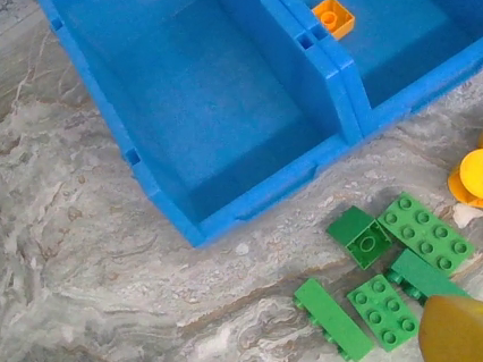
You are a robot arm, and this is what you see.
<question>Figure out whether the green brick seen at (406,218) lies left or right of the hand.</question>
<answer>Easy: right.</answer>
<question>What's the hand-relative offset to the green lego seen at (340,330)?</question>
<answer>Roughly 10.7 centimetres right, 18.2 centimetres down and 16.8 centimetres forward.</answer>
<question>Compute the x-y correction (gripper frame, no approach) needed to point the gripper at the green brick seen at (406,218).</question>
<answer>Aligning the claw with the green brick seen at (406,218) in the end effector's frame takes 16.4 centimetres right and 11.9 centimetres down.</answer>
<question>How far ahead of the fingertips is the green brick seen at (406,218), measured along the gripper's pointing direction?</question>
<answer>Approx. 22.1 centimetres.</answer>
